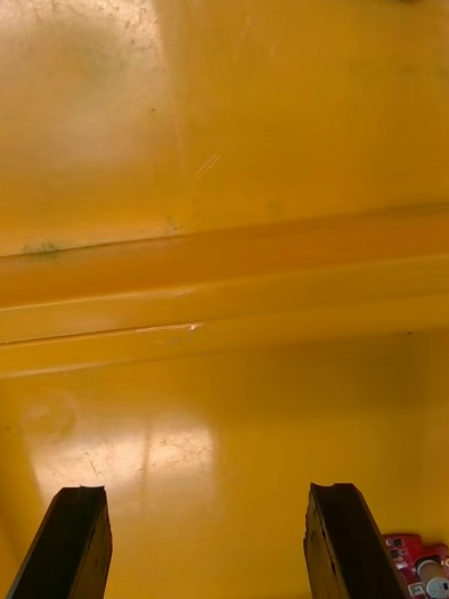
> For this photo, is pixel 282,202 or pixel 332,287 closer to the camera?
Pixel 332,287
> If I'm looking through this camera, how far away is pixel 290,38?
~7.7 inches
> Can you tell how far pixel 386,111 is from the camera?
~8.2 inches
